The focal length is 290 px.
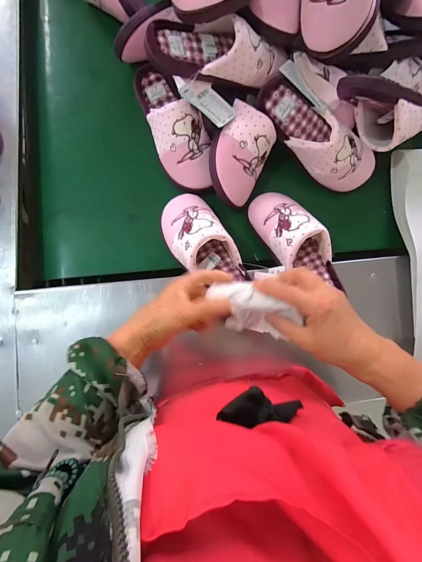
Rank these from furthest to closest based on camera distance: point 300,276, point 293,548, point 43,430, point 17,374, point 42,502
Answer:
point 17,374, point 300,276, point 43,430, point 42,502, point 293,548

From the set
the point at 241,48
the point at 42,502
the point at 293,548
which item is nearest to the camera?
the point at 293,548

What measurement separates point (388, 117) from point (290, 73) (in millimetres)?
178

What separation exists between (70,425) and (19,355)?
0.258m

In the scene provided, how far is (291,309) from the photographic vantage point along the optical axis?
1.037 ft

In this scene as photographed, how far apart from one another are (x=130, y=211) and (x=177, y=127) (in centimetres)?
18.6

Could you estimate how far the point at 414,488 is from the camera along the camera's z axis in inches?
6.48

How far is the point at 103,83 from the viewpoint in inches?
21.21

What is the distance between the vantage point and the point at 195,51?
1.443 feet

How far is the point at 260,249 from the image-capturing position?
0.539 meters

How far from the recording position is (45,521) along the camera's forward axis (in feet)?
0.520

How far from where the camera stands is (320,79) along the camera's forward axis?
47.1 cm

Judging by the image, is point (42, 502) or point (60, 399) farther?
point (60, 399)

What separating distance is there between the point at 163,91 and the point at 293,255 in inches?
14.76

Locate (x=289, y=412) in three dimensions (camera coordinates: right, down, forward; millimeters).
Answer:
(67, 112, 246)

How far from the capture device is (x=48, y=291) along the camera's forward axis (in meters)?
0.470

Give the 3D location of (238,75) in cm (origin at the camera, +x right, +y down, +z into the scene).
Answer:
(4.3, -32.3, 45.4)

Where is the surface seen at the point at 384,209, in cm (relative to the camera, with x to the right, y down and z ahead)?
(33.6, -14.0, 56.2)

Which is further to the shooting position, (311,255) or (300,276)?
(311,255)

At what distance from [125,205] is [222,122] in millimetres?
244

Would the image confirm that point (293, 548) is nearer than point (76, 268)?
Yes

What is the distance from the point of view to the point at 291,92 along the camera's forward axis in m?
0.467

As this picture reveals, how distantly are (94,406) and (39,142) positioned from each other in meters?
0.490
